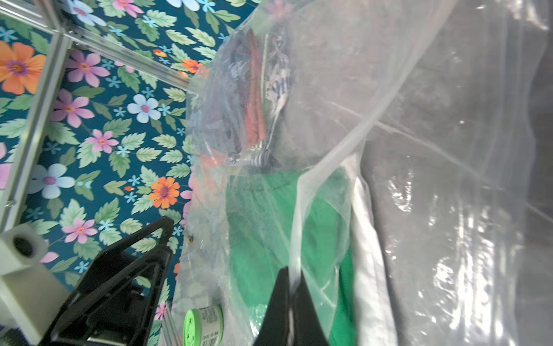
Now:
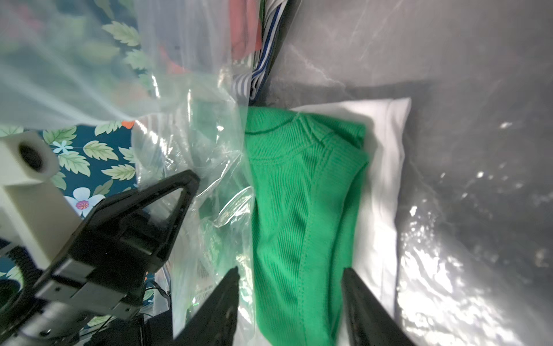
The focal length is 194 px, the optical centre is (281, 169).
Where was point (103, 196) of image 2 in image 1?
hidden
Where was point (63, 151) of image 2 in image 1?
[106, 227]
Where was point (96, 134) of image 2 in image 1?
[133, 212]
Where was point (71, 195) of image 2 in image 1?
hidden
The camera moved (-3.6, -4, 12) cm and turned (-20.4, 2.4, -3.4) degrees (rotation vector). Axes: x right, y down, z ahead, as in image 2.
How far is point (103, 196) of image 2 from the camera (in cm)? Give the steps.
Match in image 1: hidden, so can't triangulate
Depth by eye ≈ 55.7 cm
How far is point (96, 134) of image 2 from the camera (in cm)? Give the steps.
Match in image 1: (133, 212)
Lens distortion: small
Without the rotation = (133, 212) rotated by (20.4, -2.4, 3.4) degrees = (120, 133)
Disparity in x = 120 - 96 = 24 px
Pixels from centre = 120 - 281 = -161 px
Depth = (focal length * move right - pixels from centre * move ahead) / disparity = (194 * (-3.6) - (-161) * 12) / 24 = (-698.4 - (-1932)) / 24 = 1233.6 / 24 = 51.4 cm
